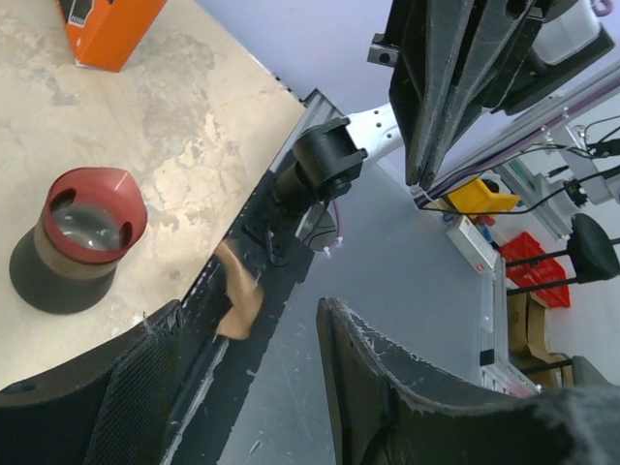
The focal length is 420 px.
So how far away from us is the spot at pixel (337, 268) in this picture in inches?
24.6 in
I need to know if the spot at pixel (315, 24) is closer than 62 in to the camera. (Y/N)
Y
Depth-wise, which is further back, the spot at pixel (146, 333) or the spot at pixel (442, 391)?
the spot at pixel (146, 333)
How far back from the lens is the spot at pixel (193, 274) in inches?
18.7 in
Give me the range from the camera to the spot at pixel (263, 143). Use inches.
25.8 in
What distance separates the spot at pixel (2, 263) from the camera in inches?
13.8 in
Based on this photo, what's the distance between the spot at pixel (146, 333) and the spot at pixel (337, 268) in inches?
20.7 in
